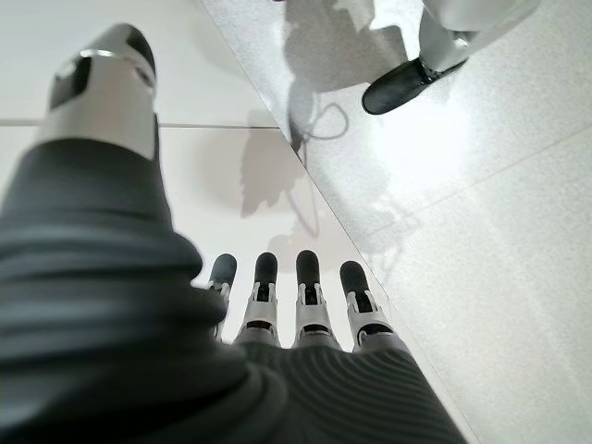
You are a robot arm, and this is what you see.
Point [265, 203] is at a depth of 0.311 metres.
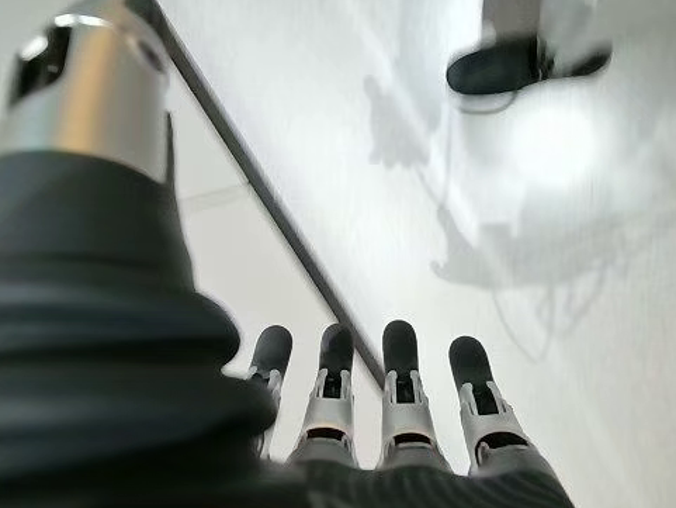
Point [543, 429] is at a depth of 0.658 metres.
